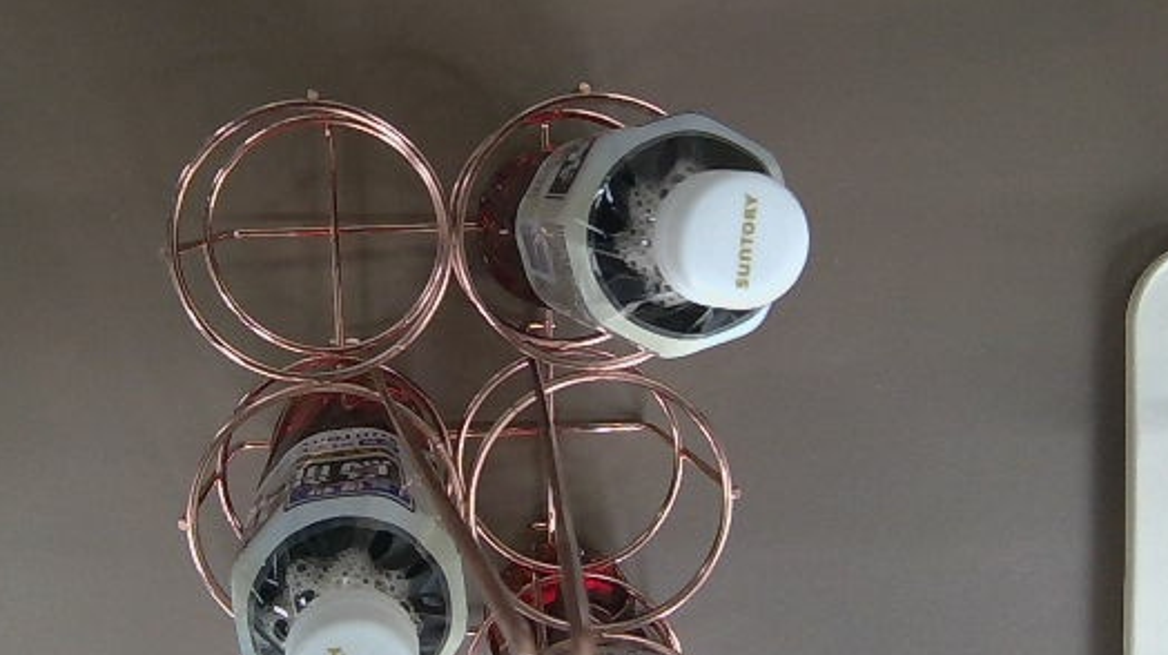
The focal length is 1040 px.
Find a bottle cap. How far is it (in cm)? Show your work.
Pixel: (732, 228)
Endpoints: (653, 234), (806, 246)
Apparent size = sqrt((806 - 653)**2 + (246 - 234)**2) = 153 px
Physical size ~ 3.4 cm
Depth = focal length * physical size / apparent size = 1040 * 3.4 / 153 = 23.1 cm
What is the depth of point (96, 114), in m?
0.43
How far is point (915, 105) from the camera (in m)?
0.43
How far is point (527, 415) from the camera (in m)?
0.45
